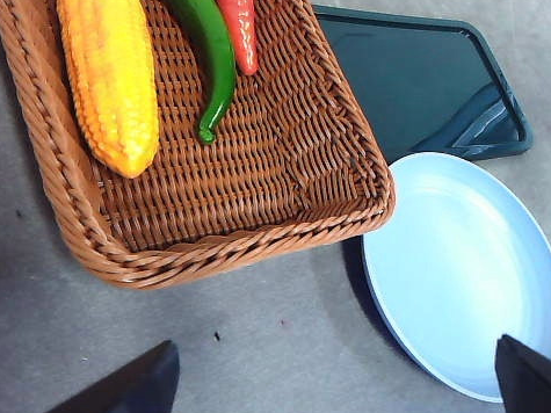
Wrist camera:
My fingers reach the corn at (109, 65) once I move 0.124 meters to the left, 0.052 meters up and 0.189 meters forward.
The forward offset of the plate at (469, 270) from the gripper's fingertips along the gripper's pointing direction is 0.289 meters.
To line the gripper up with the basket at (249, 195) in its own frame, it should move 0.060 meters to the left and 0.033 meters down.
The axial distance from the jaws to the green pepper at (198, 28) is 0.277 meters.
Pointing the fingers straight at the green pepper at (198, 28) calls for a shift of 0.096 meters to the left and 0.071 meters up.
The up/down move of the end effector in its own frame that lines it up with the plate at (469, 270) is 0.116 meters down.
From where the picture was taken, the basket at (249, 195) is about 0.349 meters away.
